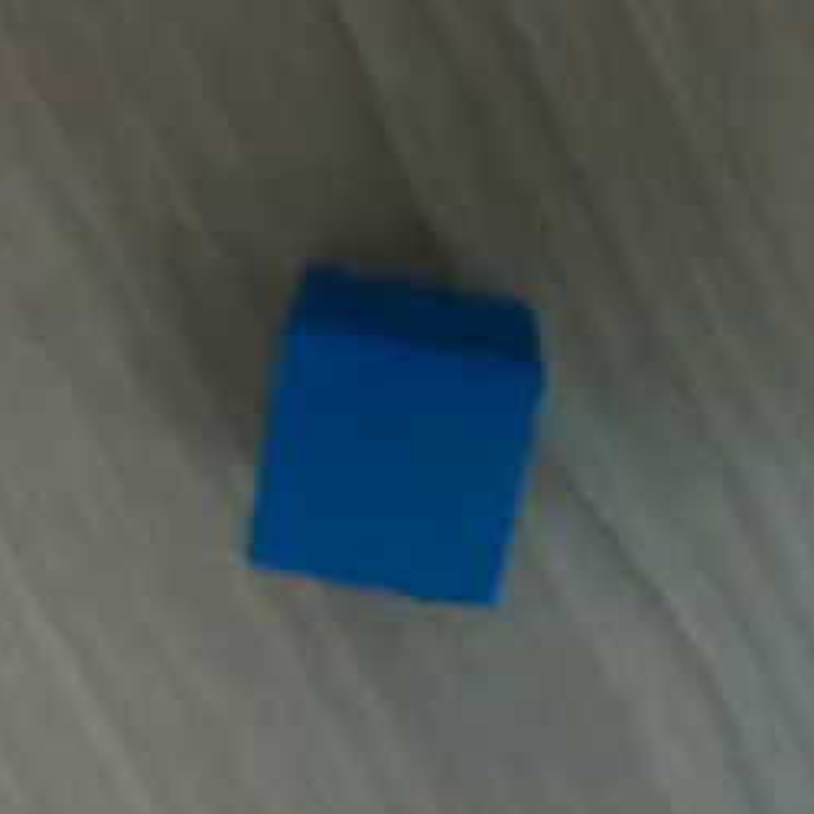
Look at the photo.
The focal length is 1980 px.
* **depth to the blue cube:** 19 cm
